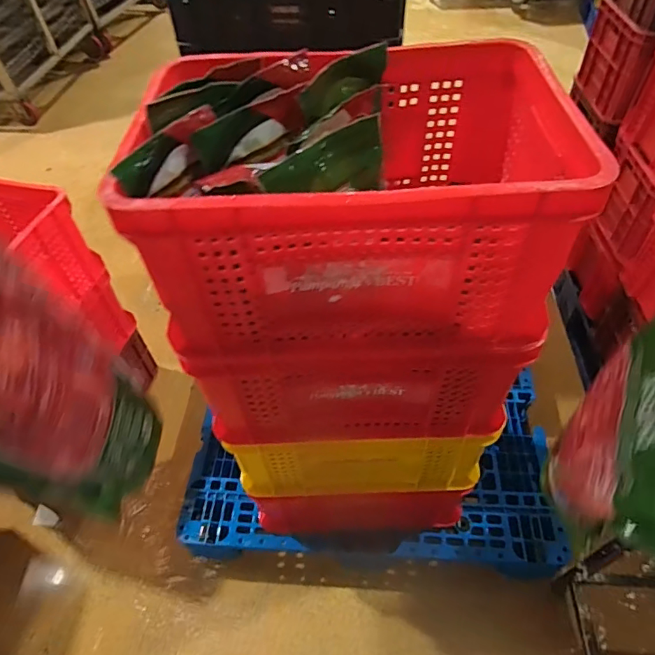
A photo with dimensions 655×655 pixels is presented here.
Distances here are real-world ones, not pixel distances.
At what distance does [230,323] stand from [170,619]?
41.07 inches

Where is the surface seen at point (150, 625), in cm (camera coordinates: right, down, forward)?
(-45.6, 76.9, 124.3)

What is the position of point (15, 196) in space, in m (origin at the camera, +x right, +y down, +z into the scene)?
(-0.830, -0.348, 1.281)

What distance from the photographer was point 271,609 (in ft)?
4.118

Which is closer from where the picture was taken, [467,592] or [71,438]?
[71,438]

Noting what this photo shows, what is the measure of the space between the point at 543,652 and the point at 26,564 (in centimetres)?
145.9

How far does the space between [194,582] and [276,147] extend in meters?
1.190

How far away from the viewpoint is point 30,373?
222mm

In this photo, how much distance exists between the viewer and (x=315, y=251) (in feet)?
1.740

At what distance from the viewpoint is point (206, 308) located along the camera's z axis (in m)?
0.585

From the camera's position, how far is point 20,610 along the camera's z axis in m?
1.373

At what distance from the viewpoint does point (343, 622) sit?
1.218 metres

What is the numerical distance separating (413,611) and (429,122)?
116.3 centimetres

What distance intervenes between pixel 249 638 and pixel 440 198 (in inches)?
48.11

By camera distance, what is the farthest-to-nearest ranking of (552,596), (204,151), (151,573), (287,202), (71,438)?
(151,573)
(552,596)
(204,151)
(287,202)
(71,438)

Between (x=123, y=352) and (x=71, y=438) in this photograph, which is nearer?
(x=71, y=438)

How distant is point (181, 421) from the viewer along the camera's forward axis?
161.3cm

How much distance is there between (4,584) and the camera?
1400mm

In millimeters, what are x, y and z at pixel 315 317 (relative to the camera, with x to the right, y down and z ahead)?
(-16, -13, 622)

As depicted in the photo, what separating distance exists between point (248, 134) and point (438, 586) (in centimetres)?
119.0

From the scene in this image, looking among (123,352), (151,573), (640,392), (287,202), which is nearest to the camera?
(640,392)

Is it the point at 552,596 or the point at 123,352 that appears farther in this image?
the point at 123,352

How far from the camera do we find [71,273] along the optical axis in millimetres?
1223
